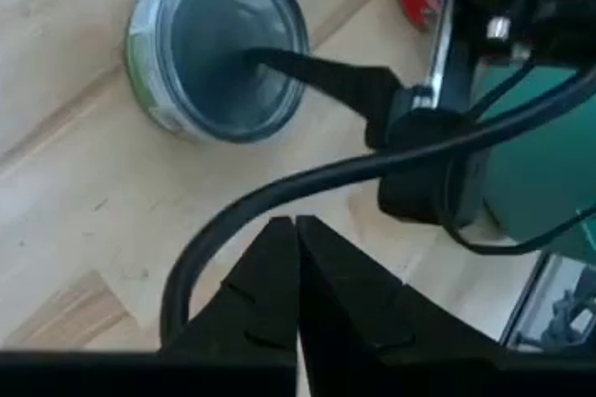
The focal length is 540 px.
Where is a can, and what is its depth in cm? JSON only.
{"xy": [217, 9], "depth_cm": 23.2}
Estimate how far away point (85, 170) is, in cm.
22.9
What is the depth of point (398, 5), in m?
0.369
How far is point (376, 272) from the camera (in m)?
0.079
